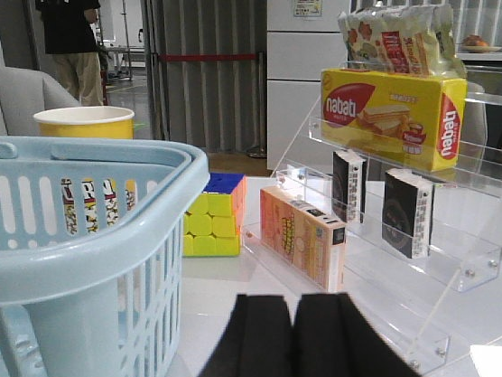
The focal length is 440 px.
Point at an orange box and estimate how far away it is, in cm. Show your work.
Location: (400, 117)
Edge pixels: (387, 158), (395, 74)
Span in the image = √((395 - 387)² + (158 - 74)²) = 84 px
Physical span ≈ 9.0 cm
Distance = focal length · physical span / span in the image = 440 · 9.0 / 84 = 47.1 cm
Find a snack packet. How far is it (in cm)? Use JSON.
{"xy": [402, 40], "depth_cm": 48.9}
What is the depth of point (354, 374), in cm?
8.4
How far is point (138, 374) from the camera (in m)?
0.299
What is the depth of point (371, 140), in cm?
51.9
